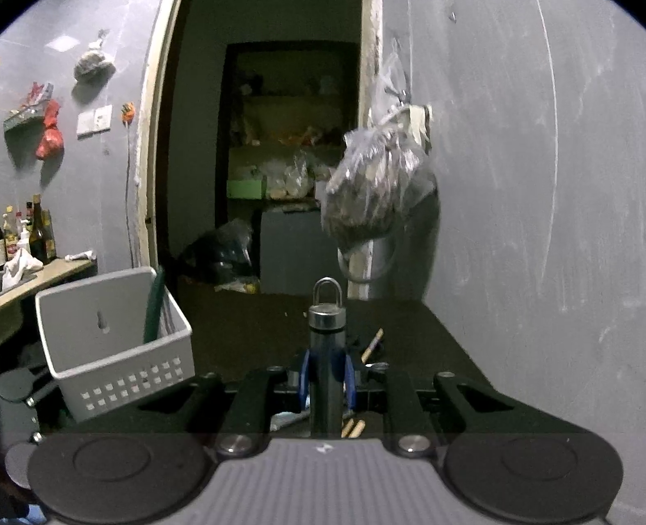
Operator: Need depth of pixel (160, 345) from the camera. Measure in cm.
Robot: about 18.9 cm
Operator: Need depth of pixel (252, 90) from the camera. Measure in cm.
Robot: about 194.2 cm
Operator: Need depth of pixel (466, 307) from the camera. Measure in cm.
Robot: about 49.1 cm
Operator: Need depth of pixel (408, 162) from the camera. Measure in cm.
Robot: about 57.2 cm
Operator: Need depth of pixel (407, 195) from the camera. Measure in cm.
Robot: about 59.2 cm
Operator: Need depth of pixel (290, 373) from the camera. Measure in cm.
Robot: about 10.0 cm
